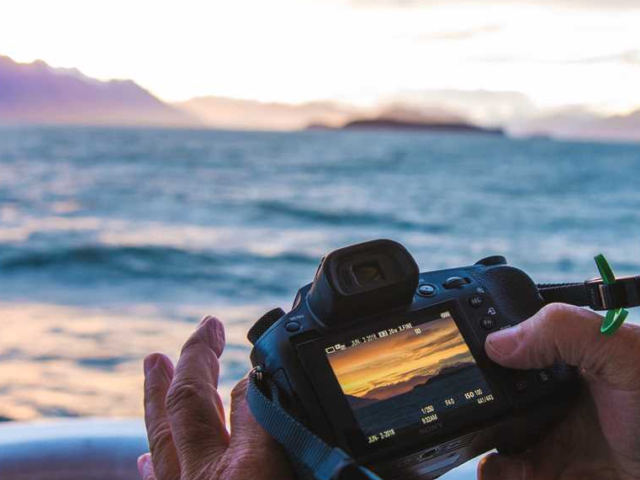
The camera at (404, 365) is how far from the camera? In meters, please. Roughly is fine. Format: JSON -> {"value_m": 0.51}
